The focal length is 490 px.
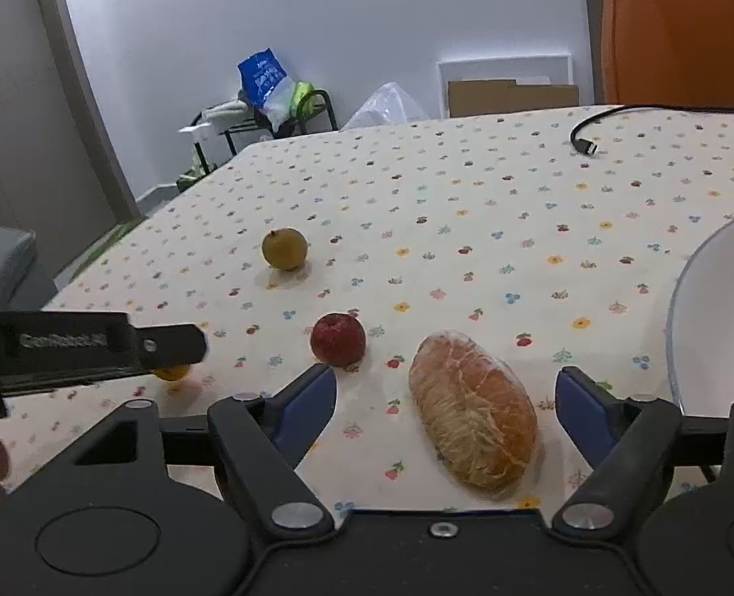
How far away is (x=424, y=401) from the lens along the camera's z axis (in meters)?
0.186

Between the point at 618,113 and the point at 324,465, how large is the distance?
14.96 inches

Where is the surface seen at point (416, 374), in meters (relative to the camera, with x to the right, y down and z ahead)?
(0.019, 0.031, 0.197)

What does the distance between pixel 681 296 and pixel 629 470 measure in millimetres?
109

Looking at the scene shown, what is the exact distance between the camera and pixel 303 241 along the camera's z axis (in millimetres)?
300

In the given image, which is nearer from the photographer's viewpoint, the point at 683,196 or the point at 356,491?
the point at 356,491

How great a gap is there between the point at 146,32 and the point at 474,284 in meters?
2.508

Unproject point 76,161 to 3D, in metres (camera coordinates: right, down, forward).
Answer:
(-1.671, -0.711, 2.376)

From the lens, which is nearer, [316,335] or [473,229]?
[316,335]

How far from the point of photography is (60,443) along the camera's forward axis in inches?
9.02

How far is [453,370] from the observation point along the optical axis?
0.180 m

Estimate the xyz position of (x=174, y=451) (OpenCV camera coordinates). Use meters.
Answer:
(-0.038, 0.030, 0.088)

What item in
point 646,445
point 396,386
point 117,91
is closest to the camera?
point 646,445

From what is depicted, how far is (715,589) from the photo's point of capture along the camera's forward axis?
37 millimetres

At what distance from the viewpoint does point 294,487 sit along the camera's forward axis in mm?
68

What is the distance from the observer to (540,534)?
0.178 ft

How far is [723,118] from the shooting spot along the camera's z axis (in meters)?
0.328

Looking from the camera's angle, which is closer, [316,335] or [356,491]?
[356,491]

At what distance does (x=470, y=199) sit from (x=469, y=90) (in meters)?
1.397

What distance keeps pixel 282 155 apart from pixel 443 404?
391mm

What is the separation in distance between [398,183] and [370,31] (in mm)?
1517

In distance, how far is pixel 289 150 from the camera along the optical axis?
0.504 m

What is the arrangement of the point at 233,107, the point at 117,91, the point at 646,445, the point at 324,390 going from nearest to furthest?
the point at 646,445 → the point at 324,390 → the point at 233,107 → the point at 117,91
